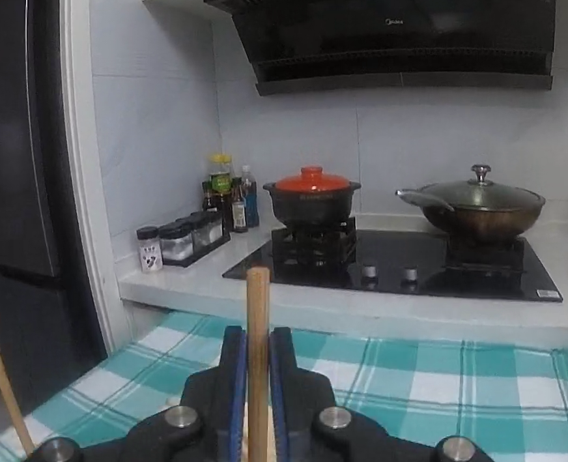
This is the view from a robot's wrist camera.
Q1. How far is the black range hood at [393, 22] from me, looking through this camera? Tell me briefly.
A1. It's 898mm away.

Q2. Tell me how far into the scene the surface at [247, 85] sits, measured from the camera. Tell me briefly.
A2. About 1270mm from the camera.

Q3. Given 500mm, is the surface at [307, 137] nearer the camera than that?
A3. No.

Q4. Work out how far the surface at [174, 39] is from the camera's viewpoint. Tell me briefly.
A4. About 1068mm.

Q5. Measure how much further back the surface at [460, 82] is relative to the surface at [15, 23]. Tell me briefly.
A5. That's about 251mm.

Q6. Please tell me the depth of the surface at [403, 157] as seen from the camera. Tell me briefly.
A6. About 1159mm.

